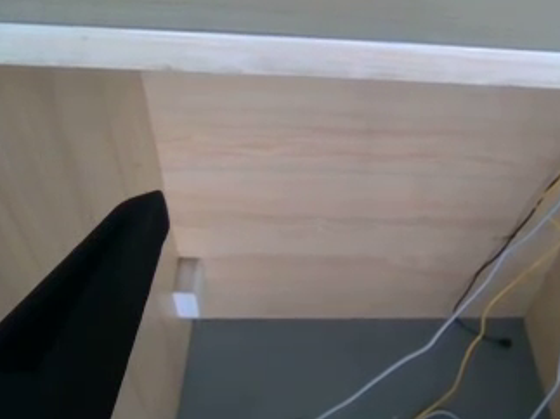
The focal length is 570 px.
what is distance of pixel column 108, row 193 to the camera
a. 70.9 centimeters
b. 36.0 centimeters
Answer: a.
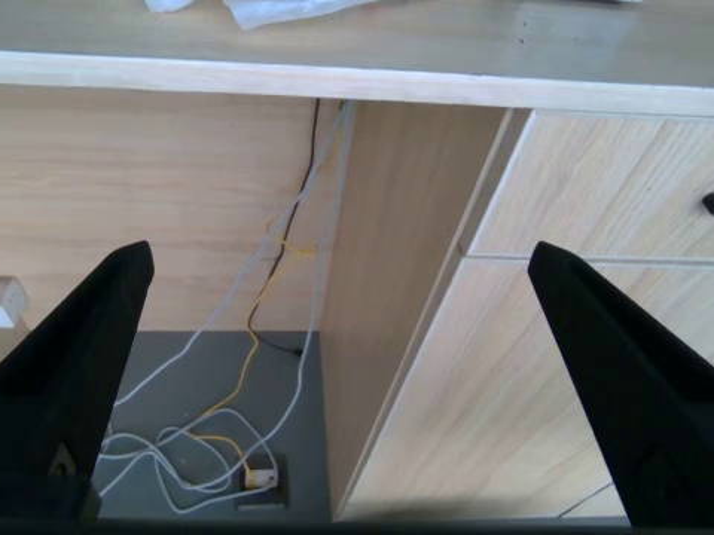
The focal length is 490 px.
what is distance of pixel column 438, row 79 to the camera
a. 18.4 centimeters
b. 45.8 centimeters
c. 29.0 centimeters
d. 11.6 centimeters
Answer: c.
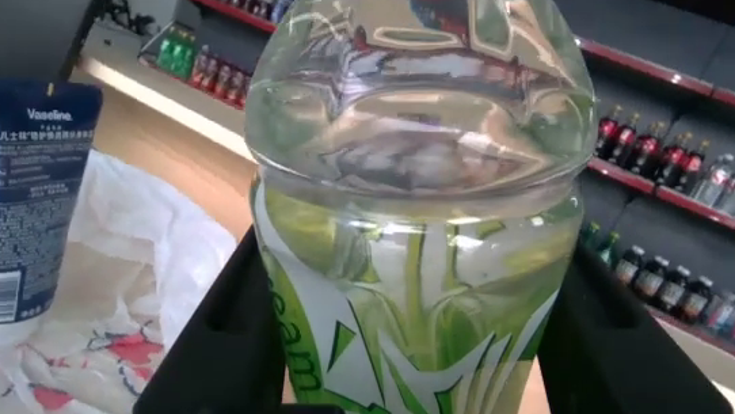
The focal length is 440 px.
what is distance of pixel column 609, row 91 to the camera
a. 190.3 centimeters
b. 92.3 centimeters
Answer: a.
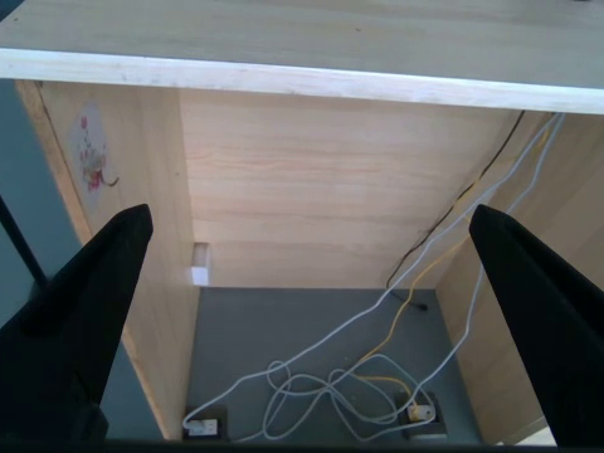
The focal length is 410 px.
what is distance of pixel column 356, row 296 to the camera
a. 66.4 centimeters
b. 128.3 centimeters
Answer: b.
